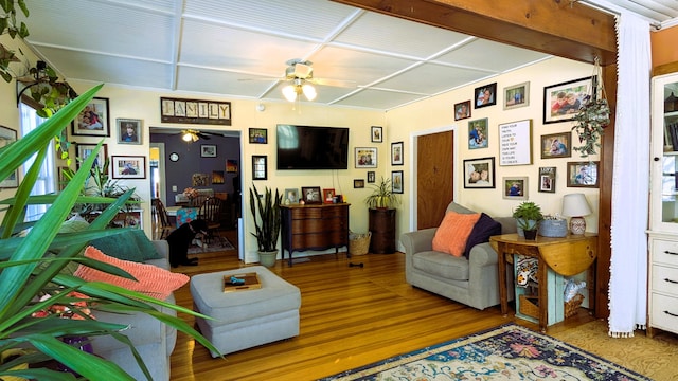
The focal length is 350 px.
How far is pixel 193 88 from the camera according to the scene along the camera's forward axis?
4582 millimetres

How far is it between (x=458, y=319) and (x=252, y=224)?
3.29m

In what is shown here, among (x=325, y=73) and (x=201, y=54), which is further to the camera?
(x=325, y=73)

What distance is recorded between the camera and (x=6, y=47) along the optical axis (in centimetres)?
265

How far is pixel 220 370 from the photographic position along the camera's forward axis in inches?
90.3

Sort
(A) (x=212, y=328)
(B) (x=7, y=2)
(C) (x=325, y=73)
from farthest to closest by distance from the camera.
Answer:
1. (C) (x=325, y=73)
2. (A) (x=212, y=328)
3. (B) (x=7, y=2)

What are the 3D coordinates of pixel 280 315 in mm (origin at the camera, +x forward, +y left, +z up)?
(2605, 433, -924)

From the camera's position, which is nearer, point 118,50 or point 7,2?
point 7,2

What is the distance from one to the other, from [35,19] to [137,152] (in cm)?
219

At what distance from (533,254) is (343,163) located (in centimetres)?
342

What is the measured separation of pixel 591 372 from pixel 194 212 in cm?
536

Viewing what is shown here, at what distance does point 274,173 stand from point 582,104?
12.9ft

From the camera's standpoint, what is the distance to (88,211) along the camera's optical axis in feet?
12.3

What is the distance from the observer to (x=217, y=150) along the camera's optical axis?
9.77 m

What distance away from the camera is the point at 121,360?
5.79 feet

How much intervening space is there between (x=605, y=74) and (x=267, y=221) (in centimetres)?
416

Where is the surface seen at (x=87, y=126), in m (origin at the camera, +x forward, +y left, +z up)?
(4.38, 3.12, 0.79)

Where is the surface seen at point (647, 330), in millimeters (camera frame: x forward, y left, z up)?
(2676, -2335, -1061)

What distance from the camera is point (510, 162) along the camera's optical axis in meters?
3.94

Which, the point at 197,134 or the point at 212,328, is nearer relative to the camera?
the point at 212,328

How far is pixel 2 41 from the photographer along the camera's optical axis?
8.53 feet

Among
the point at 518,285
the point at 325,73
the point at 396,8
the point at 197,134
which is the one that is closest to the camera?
the point at 396,8

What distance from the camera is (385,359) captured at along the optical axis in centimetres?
241
